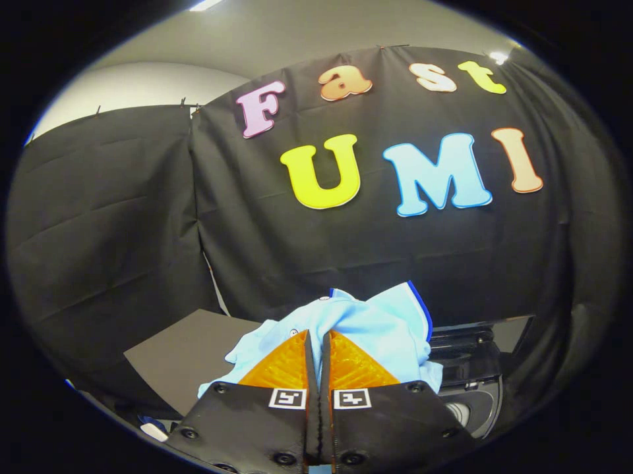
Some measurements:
Which is further into the scene, the dark tabletop seen at (x=184, y=355) or the surface at (x=186, y=174)?

surface at (x=186, y=174)

Less than 600 millimeters from the camera: is that where the surface at (x=357, y=159) is?

no

Between the surface at (x=200, y=240) and the surface at (x=163, y=245), which is further from where the shot was taken?

surface at (x=200, y=240)

Say whether the surface at (x=365, y=296) is located less than 350 millimeters from the camera that shot this.

no

